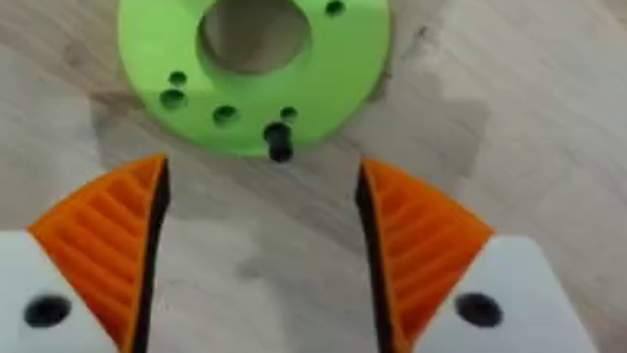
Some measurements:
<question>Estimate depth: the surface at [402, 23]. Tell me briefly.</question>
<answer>The surface at [402, 23] sits about 21.1cm away.</answer>
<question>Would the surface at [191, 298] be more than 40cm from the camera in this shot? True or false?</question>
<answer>False</answer>
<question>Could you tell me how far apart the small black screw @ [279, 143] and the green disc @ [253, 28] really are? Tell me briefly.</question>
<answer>4.1cm</answer>
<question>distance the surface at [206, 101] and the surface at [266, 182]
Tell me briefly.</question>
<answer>~5.4cm</answer>
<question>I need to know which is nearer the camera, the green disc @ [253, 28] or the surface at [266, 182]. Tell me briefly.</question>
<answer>That would be the green disc @ [253, 28].</answer>
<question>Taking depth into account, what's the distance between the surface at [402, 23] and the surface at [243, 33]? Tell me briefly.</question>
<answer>Around 5.6cm, point to point.</answer>
